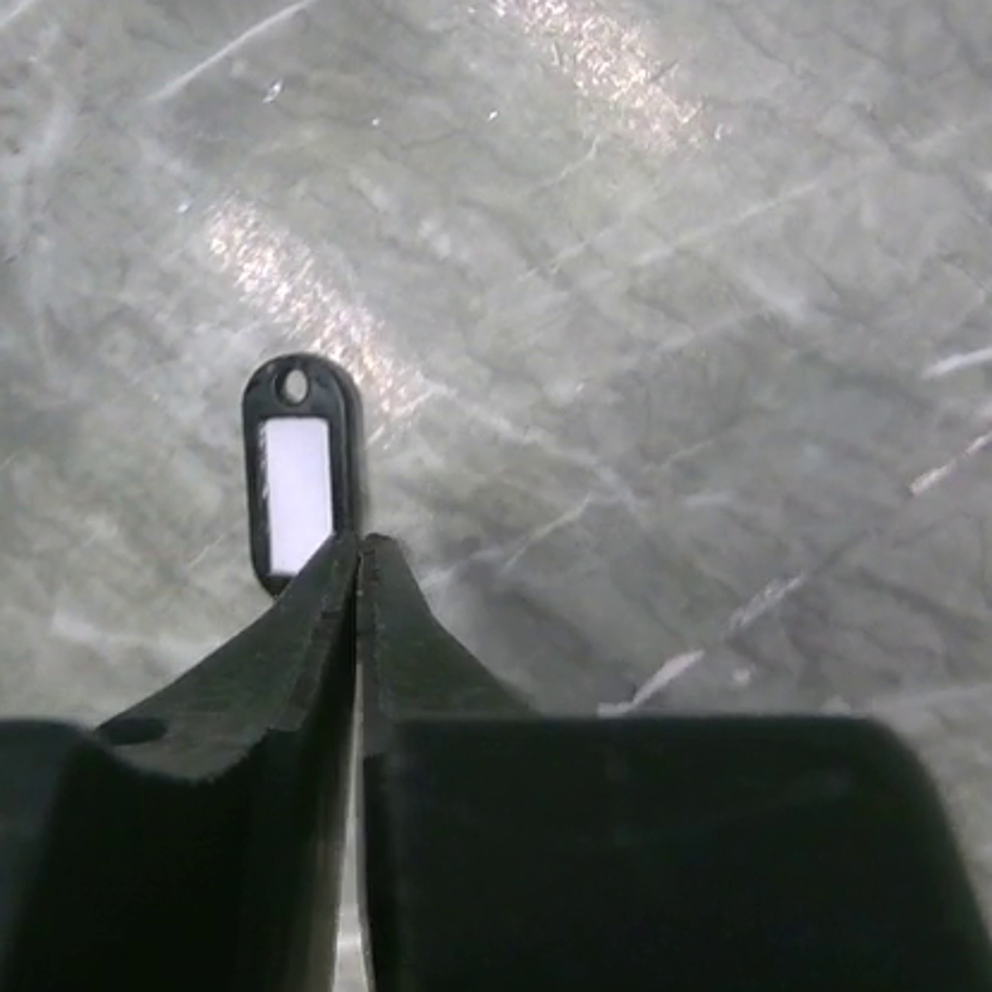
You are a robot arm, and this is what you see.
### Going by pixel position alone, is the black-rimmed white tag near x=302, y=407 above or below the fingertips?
Above

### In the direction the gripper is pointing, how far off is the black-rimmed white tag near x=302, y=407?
Around 36 millimetres

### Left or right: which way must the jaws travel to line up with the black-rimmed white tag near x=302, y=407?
Left

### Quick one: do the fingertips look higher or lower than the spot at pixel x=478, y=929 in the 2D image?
Higher

